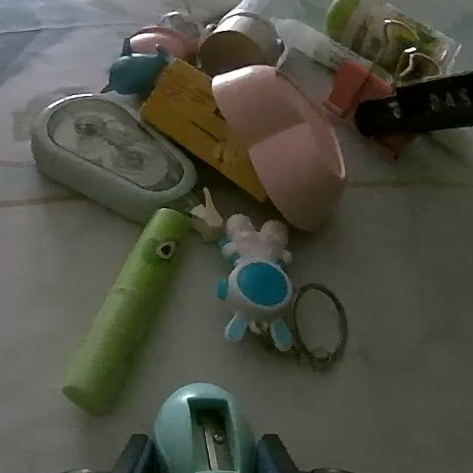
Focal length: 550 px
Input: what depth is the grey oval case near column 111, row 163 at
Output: approx. 22.0 cm
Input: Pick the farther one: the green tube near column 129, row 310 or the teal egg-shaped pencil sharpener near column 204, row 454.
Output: the green tube
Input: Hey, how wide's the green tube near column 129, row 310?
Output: approx. 2.0 cm
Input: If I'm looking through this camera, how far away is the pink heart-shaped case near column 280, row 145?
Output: approx. 20.2 cm
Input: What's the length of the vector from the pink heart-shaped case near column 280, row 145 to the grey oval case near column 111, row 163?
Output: approx. 7.0 cm
